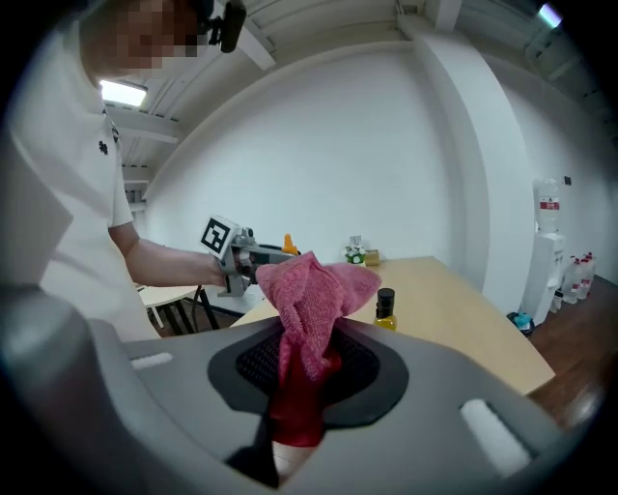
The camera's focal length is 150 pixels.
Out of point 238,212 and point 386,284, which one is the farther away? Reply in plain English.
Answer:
It would be point 238,212.
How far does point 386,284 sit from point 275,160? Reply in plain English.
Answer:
That's roughly 1244 millimeters.
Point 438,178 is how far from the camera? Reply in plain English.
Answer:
772 millimeters.
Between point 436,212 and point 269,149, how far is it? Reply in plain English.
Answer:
Estimated: 1432 millimeters.
